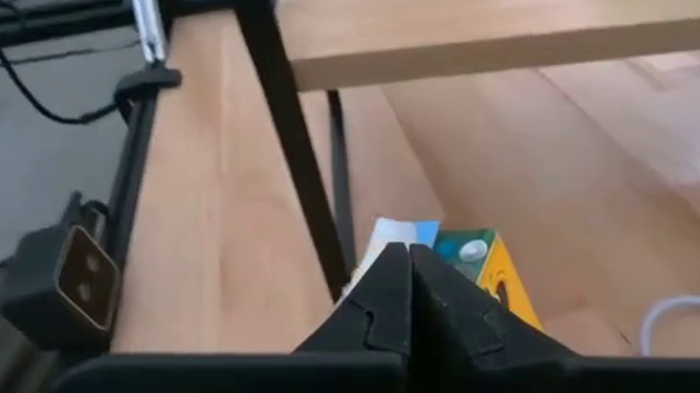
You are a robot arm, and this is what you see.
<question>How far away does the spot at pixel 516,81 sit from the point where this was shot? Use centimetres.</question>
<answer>Close to 38.8 cm.</answer>
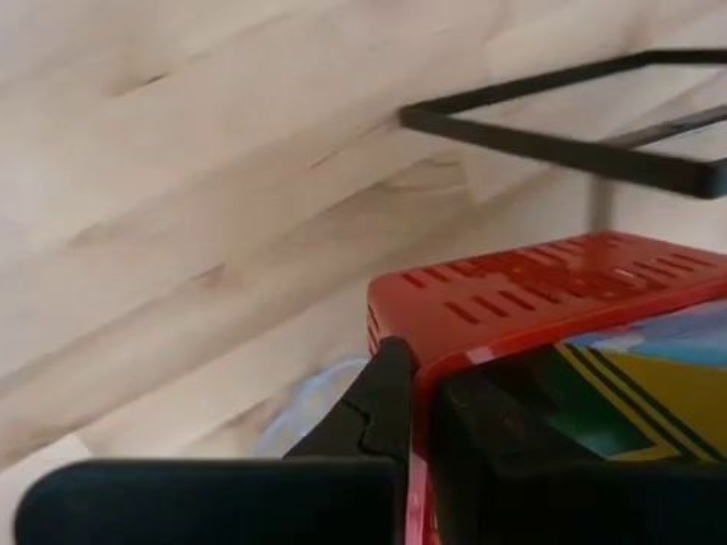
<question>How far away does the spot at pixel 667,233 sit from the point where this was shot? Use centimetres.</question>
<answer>Close to 41.2 cm.</answer>
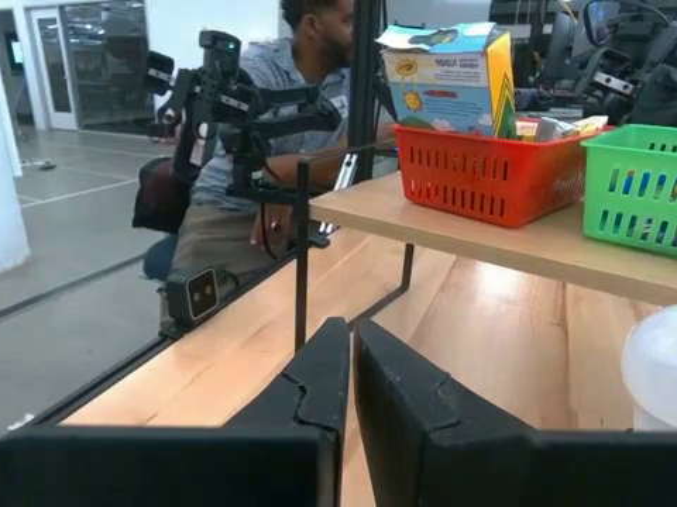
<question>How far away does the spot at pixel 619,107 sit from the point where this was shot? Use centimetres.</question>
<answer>Close to 50.3 cm.</answer>
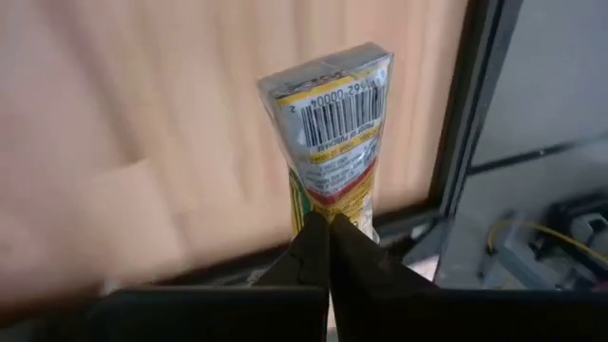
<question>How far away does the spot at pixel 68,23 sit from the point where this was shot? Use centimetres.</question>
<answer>Close to 15.9 cm.</answer>
